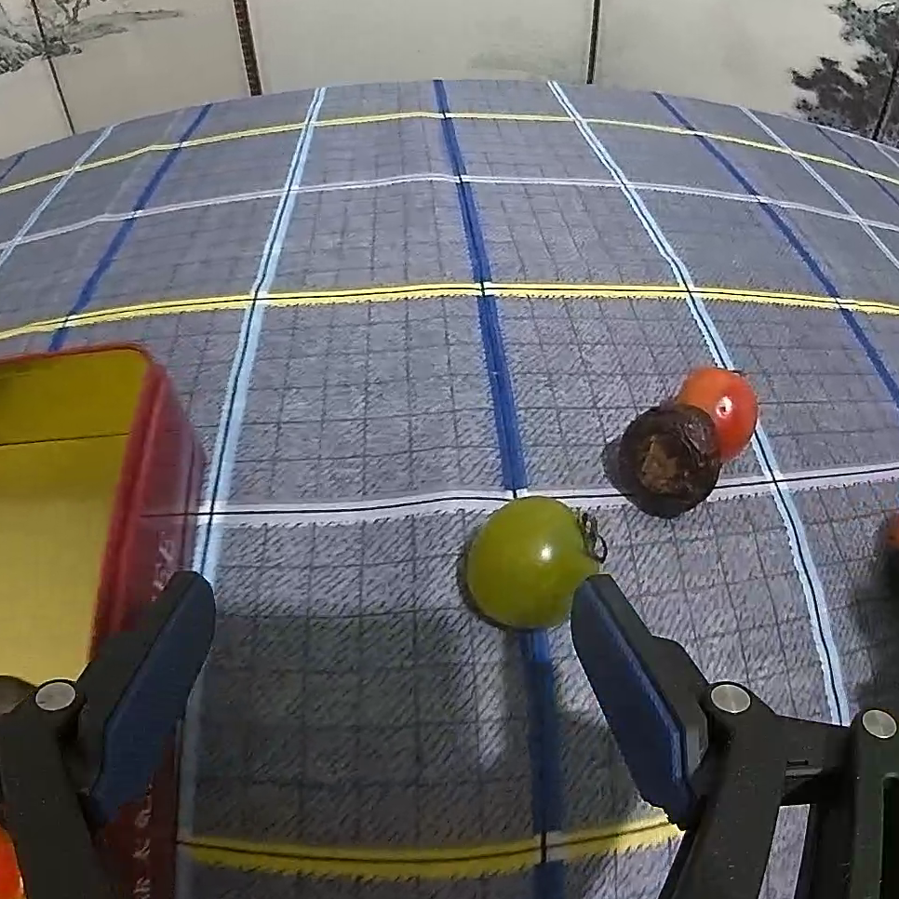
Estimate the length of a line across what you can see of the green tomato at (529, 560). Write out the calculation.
True size ≈ 3.9 cm
Edges: (486, 623), (568, 506)
Size in the image = √((568 − 486)² + (623 − 506)²) = 143 px
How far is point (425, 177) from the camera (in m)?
0.32
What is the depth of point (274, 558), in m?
0.18
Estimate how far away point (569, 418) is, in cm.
20.4
